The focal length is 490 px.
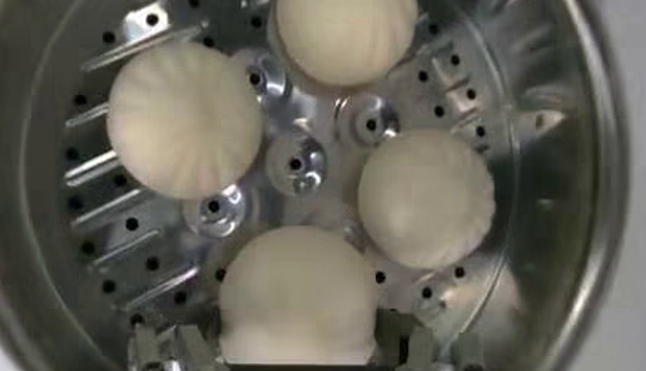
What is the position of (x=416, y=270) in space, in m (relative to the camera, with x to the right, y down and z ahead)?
(0.051, 0.047, 0.273)

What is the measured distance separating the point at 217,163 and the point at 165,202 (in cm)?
4.7

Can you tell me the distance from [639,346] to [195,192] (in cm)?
46.2

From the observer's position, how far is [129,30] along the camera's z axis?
25.2 cm

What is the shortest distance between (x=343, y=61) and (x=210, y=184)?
90 mm

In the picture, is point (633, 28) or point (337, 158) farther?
point (633, 28)

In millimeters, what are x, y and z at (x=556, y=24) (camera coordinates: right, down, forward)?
(106, -74, 238)

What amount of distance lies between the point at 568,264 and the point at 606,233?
21mm

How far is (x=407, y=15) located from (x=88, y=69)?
0.164m

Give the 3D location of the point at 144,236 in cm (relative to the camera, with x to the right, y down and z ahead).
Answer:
(-9.4, 2.7, 24.6)

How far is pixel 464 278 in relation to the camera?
10.85 inches

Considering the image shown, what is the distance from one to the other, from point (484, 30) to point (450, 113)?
0.046m

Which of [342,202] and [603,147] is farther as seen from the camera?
[342,202]

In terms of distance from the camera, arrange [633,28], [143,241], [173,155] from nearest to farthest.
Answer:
[173,155], [143,241], [633,28]

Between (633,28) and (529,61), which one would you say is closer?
(529,61)

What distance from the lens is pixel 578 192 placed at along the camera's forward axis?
23.7 centimetres

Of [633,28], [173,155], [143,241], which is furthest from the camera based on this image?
[633,28]

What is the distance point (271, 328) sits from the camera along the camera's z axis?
222mm

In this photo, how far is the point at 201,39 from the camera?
261 millimetres

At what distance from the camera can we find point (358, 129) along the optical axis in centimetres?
26.8

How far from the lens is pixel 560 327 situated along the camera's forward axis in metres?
0.218

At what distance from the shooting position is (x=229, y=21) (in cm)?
26.6

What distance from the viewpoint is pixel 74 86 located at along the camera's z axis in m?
0.241
